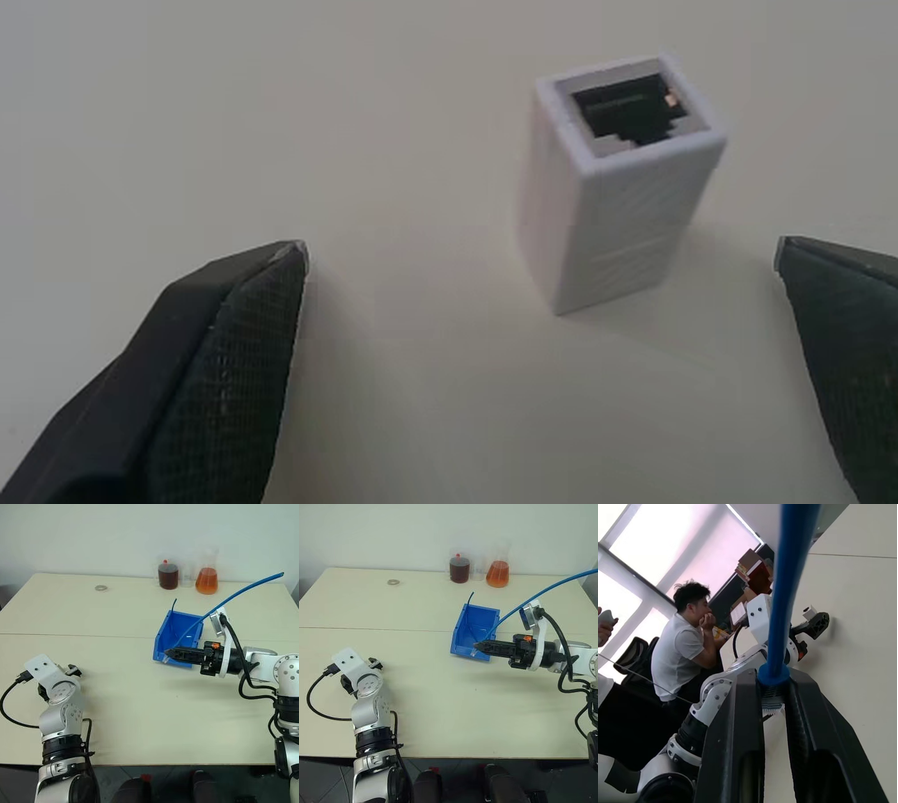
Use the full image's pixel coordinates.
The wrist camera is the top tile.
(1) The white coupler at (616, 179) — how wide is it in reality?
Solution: Something like 2.7 cm.
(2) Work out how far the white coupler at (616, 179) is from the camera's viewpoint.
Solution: I'd estimate 8.1 cm.
